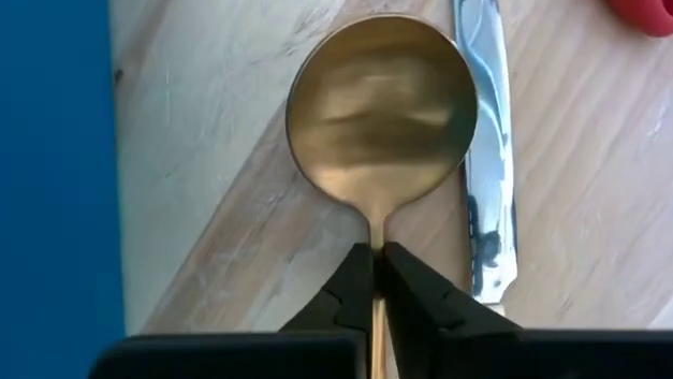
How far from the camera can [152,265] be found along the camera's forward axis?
97 millimetres

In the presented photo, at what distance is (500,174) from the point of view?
100 millimetres

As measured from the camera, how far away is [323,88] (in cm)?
9.5

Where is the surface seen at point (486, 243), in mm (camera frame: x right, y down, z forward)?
(44, 16, 102)

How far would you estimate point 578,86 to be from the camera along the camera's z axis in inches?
3.71

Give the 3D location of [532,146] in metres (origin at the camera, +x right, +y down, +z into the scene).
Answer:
(0.056, -0.012, 0.097)

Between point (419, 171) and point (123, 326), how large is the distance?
98mm

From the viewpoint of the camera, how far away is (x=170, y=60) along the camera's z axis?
3.59 inches

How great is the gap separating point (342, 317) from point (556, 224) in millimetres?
74

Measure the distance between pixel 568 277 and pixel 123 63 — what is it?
0.138 meters

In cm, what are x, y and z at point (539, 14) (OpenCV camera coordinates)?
(5.4, -4.7, 9.2)

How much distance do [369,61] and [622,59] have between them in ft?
0.226

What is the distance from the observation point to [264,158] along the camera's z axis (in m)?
0.095

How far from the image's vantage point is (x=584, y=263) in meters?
0.100

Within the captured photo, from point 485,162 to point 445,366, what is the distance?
6.3 centimetres

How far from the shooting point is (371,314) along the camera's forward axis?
66 mm

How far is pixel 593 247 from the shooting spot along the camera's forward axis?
0.326 ft
